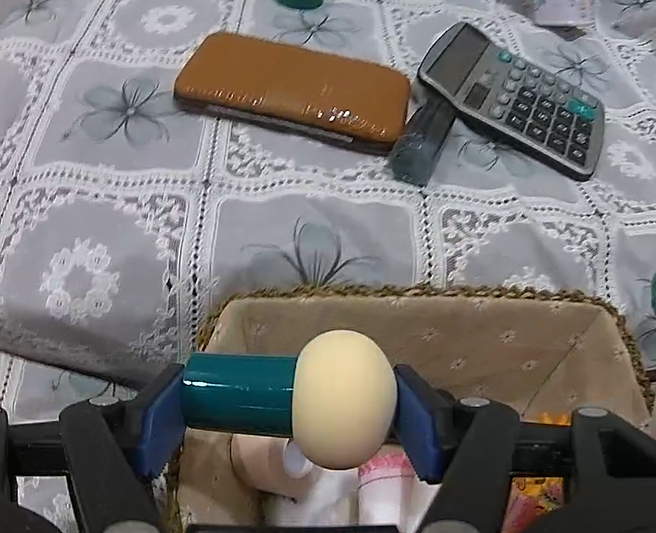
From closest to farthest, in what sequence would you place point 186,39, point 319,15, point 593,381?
point 593,381 < point 186,39 < point 319,15

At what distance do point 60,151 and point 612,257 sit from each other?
1.154ft

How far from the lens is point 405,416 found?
4.88 inches

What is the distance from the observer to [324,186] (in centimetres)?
30.2

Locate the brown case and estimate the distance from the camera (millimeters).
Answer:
(292, 91), 336 millimeters

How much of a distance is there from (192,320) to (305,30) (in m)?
0.273

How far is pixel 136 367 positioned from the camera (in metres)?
0.281

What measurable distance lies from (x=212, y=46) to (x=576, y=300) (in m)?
0.292

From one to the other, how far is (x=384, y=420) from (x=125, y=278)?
186 millimetres

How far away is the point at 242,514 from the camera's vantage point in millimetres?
247

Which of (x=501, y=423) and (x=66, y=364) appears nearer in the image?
(x=501, y=423)

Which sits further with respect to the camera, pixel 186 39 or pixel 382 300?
pixel 186 39

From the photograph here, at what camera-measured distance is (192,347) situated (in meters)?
0.278

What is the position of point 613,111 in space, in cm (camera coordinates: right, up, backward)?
(24.9, 13.1, -40.8)

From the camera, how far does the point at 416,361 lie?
302 mm

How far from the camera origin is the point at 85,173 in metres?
0.295

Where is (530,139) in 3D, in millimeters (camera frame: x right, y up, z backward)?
(142, 87, -352)

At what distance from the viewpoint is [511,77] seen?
1.289ft

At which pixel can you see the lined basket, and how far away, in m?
(433, 335), 0.292 m
